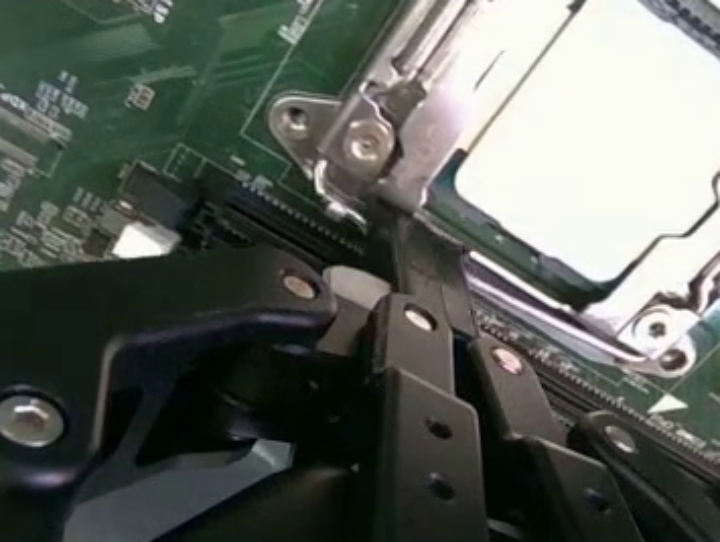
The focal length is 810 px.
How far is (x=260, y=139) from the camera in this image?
5.95 inches

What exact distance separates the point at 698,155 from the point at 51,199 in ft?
0.399

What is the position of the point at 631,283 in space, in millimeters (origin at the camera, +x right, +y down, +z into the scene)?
(53, 2, 157)

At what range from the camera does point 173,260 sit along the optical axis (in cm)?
10.2

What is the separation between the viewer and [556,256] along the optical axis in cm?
15.3

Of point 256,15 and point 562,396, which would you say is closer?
point 256,15

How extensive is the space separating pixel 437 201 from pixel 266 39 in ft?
0.140

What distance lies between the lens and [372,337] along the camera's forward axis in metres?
0.113

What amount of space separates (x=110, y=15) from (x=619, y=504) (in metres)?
0.113

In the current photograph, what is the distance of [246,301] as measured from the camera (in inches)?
4.03

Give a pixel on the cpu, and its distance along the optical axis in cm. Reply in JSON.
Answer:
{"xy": [619, 128], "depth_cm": 14.1}

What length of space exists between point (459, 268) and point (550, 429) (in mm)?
42

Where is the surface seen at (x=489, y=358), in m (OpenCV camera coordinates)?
(0.020, 0.013, 0.123)

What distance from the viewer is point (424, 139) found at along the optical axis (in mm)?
143

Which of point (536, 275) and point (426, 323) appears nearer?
point (426, 323)

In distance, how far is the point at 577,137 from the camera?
0.465 ft

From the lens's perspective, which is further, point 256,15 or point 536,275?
point 536,275

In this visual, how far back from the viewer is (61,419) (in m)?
0.071
